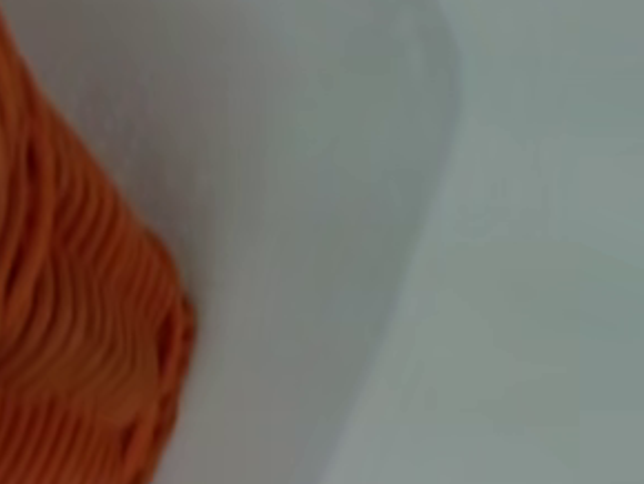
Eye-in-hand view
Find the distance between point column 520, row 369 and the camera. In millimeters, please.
approximately 278 millimeters
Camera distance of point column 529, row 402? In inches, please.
approximately 10.8 inches
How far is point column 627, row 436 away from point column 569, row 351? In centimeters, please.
approximately 2.1 centimeters
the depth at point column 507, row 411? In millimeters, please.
approximately 277 millimeters
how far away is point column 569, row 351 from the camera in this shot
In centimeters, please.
approximately 27.4 centimeters
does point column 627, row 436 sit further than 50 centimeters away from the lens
no
